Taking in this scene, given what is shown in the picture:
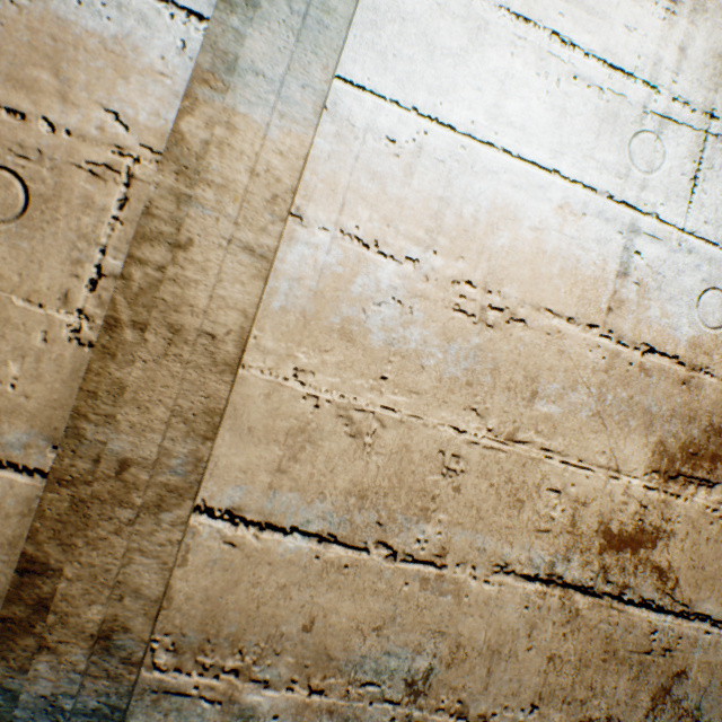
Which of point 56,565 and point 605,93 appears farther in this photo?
point 605,93

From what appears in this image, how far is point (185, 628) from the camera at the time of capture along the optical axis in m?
0.74

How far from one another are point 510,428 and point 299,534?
0.54 m

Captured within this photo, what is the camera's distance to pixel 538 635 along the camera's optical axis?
0.88 metres

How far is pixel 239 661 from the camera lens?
758 millimetres

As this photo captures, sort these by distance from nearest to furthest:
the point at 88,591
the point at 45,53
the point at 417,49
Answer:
the point at 88,591 → the point at 45,53 → the point at 417,49

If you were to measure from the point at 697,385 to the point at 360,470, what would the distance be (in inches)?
36.7

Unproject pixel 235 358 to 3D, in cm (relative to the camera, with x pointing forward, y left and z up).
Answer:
(73, 25, 1)

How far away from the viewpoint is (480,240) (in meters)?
0.86

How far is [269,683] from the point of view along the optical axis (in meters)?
0.77

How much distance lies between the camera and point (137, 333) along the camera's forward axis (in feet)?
2.29

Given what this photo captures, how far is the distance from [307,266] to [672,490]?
3.59 ft

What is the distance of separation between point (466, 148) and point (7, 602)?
51.8 inches

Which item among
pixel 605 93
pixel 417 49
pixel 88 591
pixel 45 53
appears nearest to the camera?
pixel 88 591

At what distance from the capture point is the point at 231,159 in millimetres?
708

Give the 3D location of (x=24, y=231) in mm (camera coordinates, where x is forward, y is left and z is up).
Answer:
(700, 653, 250)

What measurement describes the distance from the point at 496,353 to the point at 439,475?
12.6 inches

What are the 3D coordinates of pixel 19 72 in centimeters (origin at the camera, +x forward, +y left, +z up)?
(70, 66, 56)

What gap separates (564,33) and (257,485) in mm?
1321

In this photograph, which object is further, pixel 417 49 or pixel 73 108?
pixel 417 49

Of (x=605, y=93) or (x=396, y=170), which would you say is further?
(x=605, y=93)

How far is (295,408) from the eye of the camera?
0.78m

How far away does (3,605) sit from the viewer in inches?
25.8
